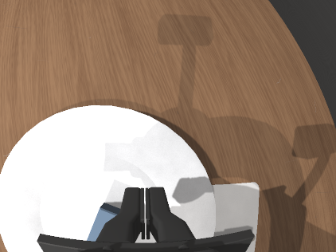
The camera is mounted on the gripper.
How far is the spot at pixel (139, 109) from me, looking through this camera? 0.201 m
camera to the spot at pixel (243, 33) distance pls 0.252 m
For this image, determine the depth of the spot at pixel (172, 168). 0.183 m
the depth at the plate at (89, 176)? 0.174 m
Is the spot at pixel (180, 6) nearer to the camera than the spot at pixel (122, 115), or the other way round? The spot at pixel (122, 115)
Estimate how far from the lens the spot at pixel (121, 17) is. 0.223 m
What distance separates the plate at (89, 176) from the spot at pixel (29, 7)? 0.240 m
